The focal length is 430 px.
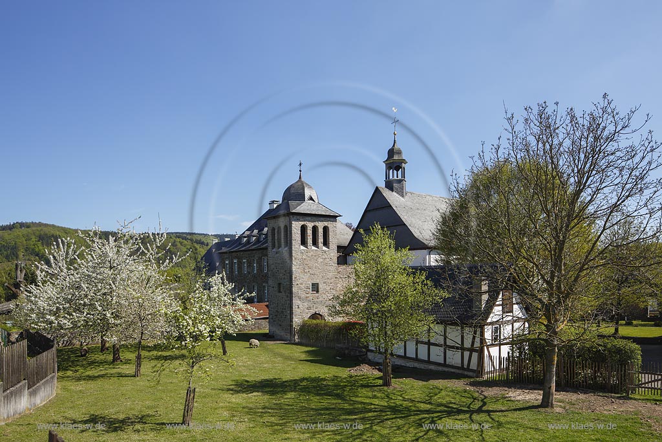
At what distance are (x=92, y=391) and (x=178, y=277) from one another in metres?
9.93

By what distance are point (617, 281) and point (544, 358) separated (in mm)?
4966

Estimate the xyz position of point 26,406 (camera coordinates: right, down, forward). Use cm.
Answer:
(-978, 597, 1382)

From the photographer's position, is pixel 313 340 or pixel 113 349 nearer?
pixel 113 349

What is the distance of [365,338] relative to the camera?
63.2 feet

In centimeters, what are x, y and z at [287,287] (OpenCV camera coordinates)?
(-342, 517, 3369)

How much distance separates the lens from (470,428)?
43.0 feet

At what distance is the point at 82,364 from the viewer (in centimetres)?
2217

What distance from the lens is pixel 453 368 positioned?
21.4 m

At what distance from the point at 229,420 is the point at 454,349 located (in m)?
12.2

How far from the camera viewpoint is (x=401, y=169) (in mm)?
44719

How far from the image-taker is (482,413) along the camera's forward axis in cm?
1459

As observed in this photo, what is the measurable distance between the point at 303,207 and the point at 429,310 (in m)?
14.9

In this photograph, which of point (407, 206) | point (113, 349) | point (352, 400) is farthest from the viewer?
point (407, 206)

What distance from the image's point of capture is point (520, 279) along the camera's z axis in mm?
14984

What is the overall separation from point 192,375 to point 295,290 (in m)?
20.2

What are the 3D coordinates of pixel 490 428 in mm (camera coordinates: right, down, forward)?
(4871, 6323, 13133)

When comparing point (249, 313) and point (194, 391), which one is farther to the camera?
point (249, 313)

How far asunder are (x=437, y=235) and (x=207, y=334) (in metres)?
26.7

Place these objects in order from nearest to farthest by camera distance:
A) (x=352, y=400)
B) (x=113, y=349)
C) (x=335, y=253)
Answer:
(x=352, y=400)
(x=113, y=349)
(x=335, y=253)

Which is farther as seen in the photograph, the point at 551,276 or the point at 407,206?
the point at 407,206

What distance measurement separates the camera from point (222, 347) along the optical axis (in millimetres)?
28078

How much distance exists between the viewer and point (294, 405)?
15891 millimetres
